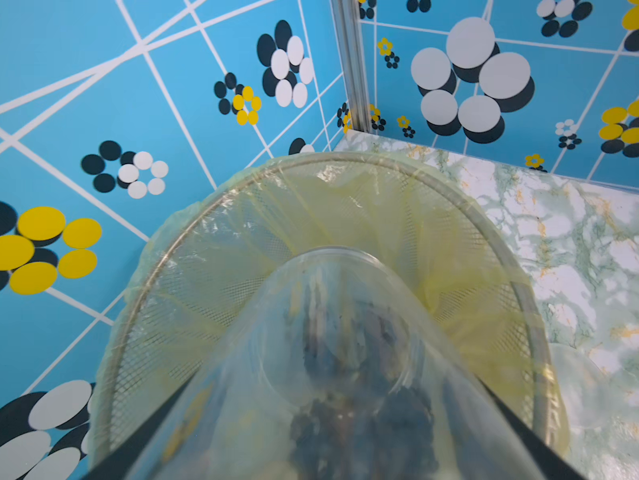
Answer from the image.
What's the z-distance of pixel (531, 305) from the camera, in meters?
0.140 meters

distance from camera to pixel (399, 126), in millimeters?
646 millimeters

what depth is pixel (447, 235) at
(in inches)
7.7 inches

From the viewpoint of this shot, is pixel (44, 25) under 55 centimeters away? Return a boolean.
True

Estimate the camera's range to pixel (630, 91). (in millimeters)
375 millimeters

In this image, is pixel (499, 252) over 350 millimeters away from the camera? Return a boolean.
False

